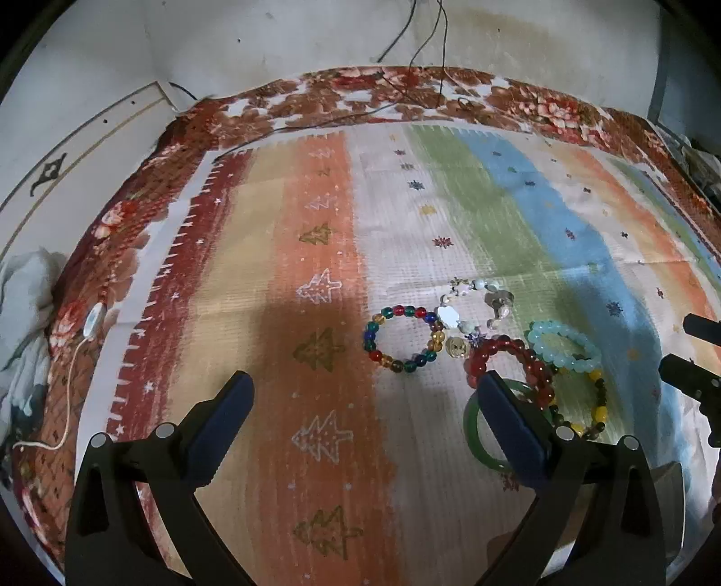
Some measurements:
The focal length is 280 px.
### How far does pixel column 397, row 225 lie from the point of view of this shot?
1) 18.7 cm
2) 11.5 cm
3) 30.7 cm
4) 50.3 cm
3)

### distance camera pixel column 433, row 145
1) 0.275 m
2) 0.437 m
2)

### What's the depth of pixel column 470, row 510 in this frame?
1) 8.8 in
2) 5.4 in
2)

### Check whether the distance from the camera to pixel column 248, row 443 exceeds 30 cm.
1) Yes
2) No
2)

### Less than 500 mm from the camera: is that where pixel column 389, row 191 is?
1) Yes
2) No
1)

